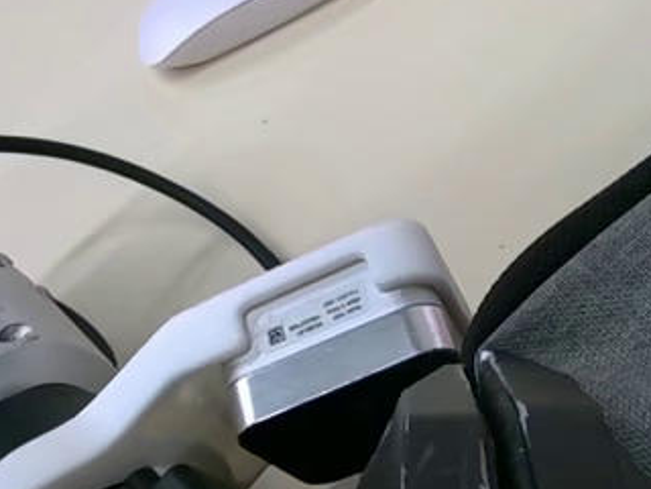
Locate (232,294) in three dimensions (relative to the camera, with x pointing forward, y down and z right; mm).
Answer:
(129, 8, -15)

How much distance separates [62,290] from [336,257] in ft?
0.646

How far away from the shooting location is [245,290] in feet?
0.420

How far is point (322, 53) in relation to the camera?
0.330m

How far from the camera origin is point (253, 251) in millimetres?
266

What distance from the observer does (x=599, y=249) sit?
10.7 centimetres

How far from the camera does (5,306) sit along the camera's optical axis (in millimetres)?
162

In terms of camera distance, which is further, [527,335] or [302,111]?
[302,111]

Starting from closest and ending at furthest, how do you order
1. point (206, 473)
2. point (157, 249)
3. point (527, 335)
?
point (527, 335)
point (206, 473)
point (157, 249)

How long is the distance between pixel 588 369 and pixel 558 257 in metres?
0.016

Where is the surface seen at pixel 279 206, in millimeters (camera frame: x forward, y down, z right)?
(279, -12, -15)

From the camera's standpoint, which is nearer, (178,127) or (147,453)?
(147,453)

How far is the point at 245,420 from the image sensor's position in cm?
12.1

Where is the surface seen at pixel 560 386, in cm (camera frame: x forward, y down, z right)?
(8.2, 1.5, 2.5)

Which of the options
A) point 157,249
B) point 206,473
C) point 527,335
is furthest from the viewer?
point 157,249

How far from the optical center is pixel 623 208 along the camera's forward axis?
10.9 centimetres

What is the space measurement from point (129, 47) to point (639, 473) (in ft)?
1.202

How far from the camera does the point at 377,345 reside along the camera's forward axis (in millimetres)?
117

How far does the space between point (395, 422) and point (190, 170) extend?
24.7 centimetres

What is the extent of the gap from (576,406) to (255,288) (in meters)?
0.063

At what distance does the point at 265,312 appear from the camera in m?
0.127

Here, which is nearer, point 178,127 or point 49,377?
point 49,377

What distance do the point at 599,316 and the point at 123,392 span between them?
74 millimetres
